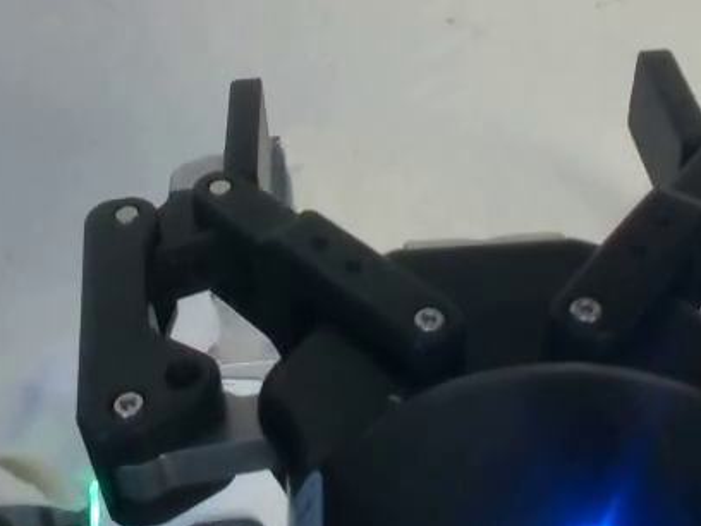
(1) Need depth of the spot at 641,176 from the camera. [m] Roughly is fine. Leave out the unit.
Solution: 0.56
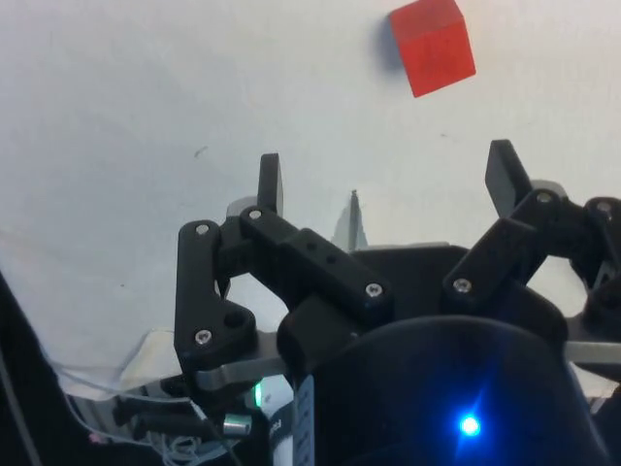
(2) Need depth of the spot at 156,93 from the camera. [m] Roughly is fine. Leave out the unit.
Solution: 0.50
